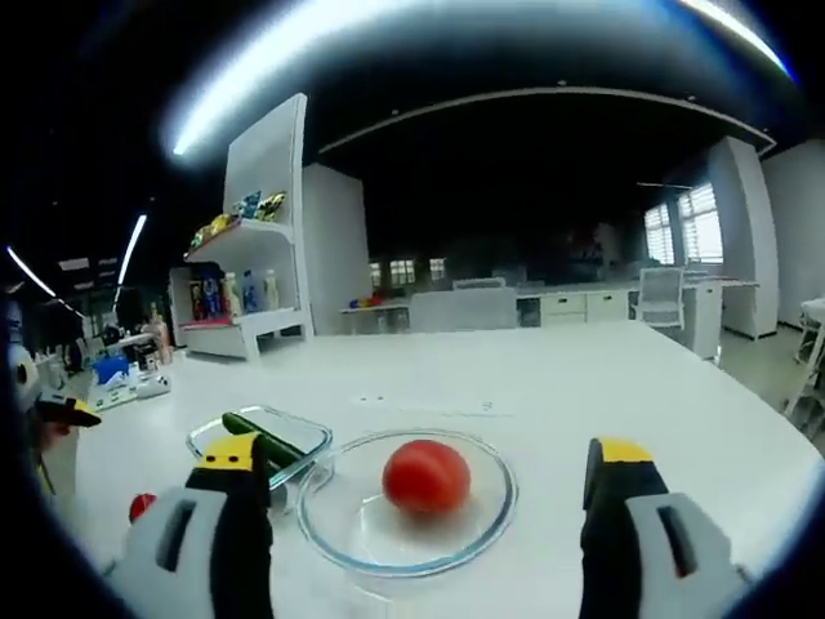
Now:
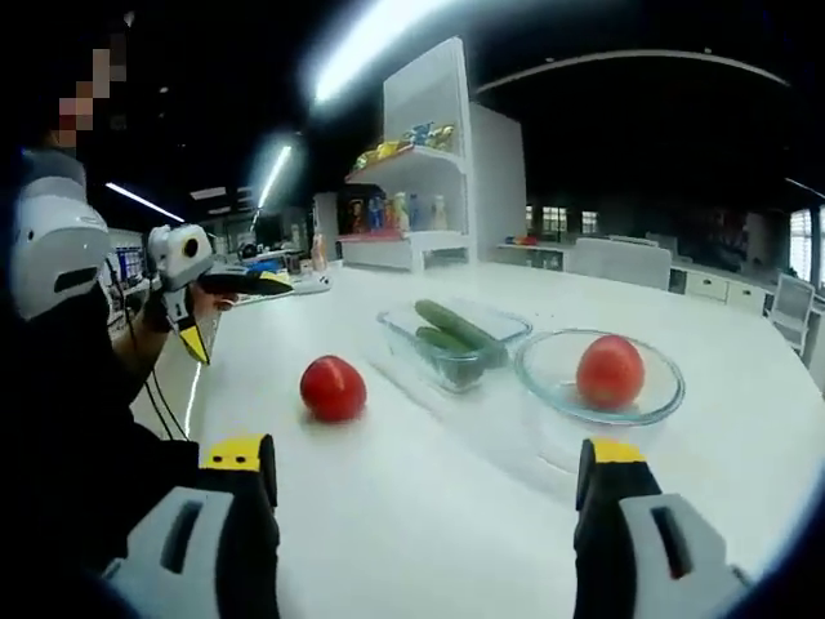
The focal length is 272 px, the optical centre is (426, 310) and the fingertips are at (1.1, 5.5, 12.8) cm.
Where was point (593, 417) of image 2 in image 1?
[393, 568]
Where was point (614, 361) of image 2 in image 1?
[421, 475]
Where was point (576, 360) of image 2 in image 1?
[380, 475]
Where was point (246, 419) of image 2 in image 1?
out of view
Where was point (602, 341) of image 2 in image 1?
[404, 450]
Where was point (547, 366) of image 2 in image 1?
[358, 474]
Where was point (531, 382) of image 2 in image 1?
[315, 534]
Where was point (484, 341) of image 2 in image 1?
[290, 457]
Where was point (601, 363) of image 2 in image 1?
[405, 479]
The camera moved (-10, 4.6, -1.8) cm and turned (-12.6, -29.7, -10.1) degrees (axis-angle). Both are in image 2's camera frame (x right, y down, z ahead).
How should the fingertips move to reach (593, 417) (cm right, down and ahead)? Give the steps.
In image 1: (393, 568)
Lens distortion: too large to triangulate
Depth by eye ≈ 14.6 cm
Right of the camera ≈ 11.1 cm
Down from the camera ≈ 7.1 cm
From the fingertips = (right, down, depth) − fingertips = (11.1, 7.1, 14.6) − (1.1, 5.5, 12.8) = (10.0, 1.6, 1.8) cm
Between the fingers? no
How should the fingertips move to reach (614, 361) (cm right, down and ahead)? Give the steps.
In image 1: (421, 475)
Lens distortion: too large to triangulate
Depth by eye ≈ 20.4 cm
Right of the camera ≈ 17.2 cm
Down from the camera ≈ 4.7 cm
From the fingertips = (right, down, depth) − fingertips = (17.2, 4.7, 20.4) − (1.1, 5.5, 12.8) = (16.1, -0.8, 7.6) cm
Between the fingers? no
